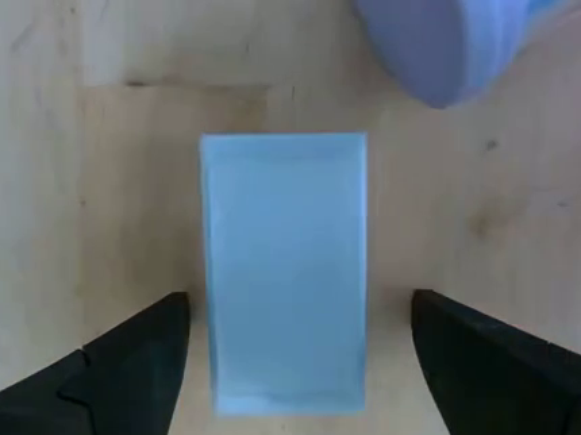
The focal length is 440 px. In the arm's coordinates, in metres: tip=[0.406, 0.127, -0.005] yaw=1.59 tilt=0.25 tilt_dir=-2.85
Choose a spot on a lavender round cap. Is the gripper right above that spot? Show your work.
Lavender round cap: at (446, 42)
Going straight down, the gripper lands at: (310, 314)
Gap right in the image ≈ 0.021 m
Gap up in the image ≈ 0.056 m
Image right, in the arm's axes = (cos(yaw), sin(yaw)) = (cos(1.59), sin(1.59)) = (-0.019, 1.000)
Image up, in the arm's axes = (-sin(yaw), cos(yaw)) = (-1.000, -0.019)
Move = gap right × image right + gap up × image up = 0.021 × (-0.019, 1.000) + 0.056 × (-1.000, -0.019) = (-0.056, 0.020) m
Target = tip + move = (0.406, 0.127) + (-0.056, 0.020) = (0.350, 0.147) m
Distance to move = √((-0.056)² + 0.020²) = 0.059 m
Lined up (within 0.02 m)? 0.059 ≥ 0.02, so no
